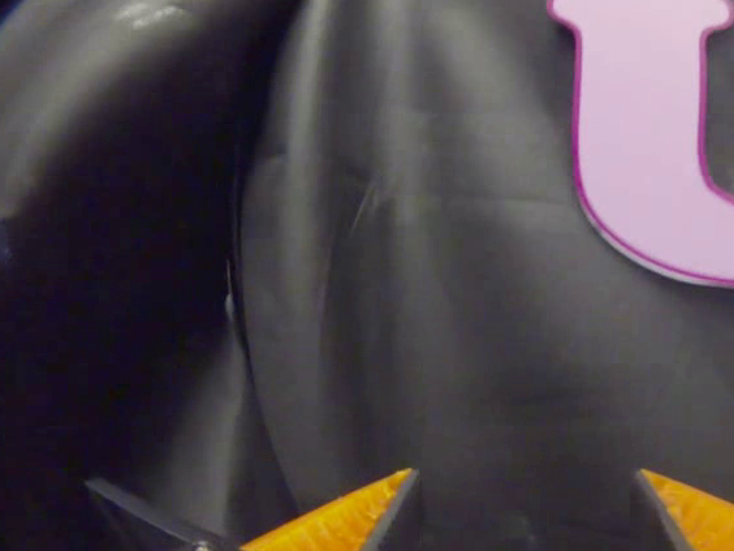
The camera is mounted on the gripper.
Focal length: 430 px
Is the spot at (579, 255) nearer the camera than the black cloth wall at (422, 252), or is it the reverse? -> spot at (579, 255)
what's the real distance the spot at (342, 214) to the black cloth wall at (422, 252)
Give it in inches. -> 2.9
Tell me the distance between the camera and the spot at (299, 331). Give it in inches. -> 13.4
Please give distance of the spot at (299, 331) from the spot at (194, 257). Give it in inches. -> 4.3
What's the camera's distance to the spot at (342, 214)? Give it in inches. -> 13.3
